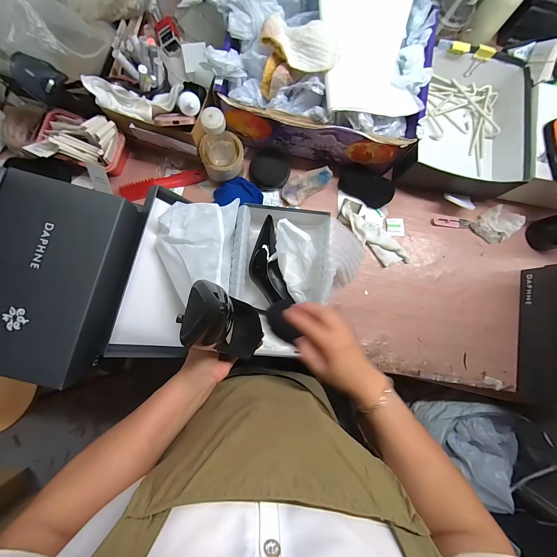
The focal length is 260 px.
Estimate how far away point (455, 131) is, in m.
0.582
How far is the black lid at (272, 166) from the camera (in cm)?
61.1
